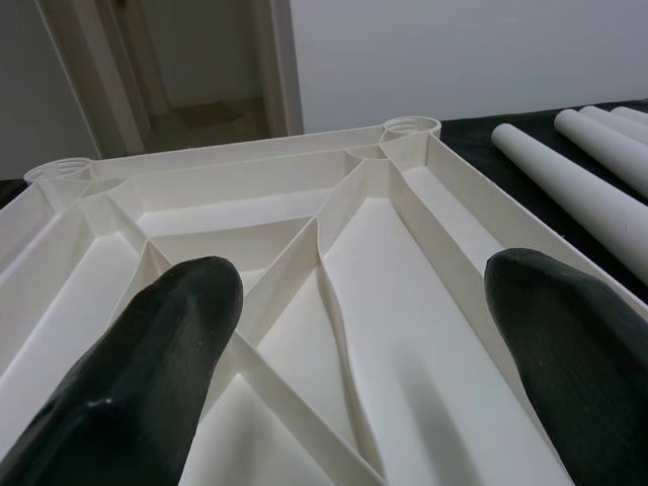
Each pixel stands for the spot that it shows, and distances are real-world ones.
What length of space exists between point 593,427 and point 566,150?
304 millimetres

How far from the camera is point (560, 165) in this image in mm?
247

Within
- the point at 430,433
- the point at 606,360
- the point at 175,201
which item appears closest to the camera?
the point at 606,360

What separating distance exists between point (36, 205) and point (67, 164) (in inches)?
1.72

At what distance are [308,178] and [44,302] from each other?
168 millimetres

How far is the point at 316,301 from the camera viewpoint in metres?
0.196

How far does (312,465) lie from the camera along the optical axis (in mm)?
133

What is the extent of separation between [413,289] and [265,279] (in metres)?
0.071

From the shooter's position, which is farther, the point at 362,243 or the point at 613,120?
the point at 613,120

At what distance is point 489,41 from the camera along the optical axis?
1.340 feet

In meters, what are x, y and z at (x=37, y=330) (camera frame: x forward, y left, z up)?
(0.191, 0.138, -0.041)

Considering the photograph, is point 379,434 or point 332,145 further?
point 332,145

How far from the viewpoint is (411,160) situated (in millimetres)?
295

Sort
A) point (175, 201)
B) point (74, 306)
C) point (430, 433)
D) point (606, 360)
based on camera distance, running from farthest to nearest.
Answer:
point (175, 201) > point (74, 306) > point (430, 433) > point (606, 360)

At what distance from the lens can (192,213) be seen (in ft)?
0.900

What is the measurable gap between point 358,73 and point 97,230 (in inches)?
12.11

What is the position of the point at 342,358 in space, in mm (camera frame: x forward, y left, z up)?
(165, -5, -47)

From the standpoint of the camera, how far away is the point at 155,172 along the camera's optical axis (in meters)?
0.268

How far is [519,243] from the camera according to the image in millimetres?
196

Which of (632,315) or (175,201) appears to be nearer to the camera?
(632,315)

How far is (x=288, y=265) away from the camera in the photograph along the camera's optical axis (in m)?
0.193

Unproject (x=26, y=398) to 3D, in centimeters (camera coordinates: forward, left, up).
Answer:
(16.1, 12.0, -6.2)

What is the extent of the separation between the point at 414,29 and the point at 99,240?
1.150 ft
